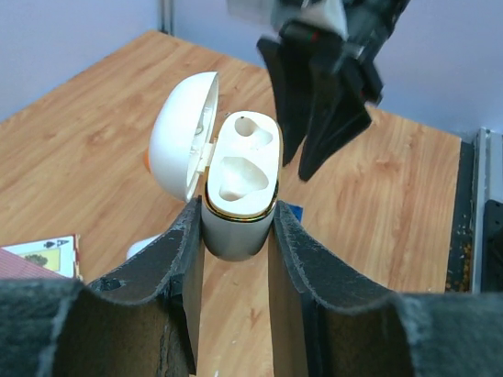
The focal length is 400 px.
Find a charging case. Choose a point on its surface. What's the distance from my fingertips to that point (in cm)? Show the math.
Where the fingertips would meet: at (238, 207), depth ~ 14.9 cm
Charging case: at (233, 157), depth ~ 12.3 cm
Ahead = object depth - fingertip depth = 12.3 - 14.9 = -2.6 cm
Right of the fingertips ~ -0.1 cm
Down from the fingertips ~ -1.8 cm
Distance = sqrt(ahead**2 + right**2 + down**2) = sqrt((-2.6)**2 + (-0.1)**2 + (-1.8)**2) = 3.2 cm
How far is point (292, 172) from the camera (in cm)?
63.3
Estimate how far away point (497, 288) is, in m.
0.508
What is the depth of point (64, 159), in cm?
59.9
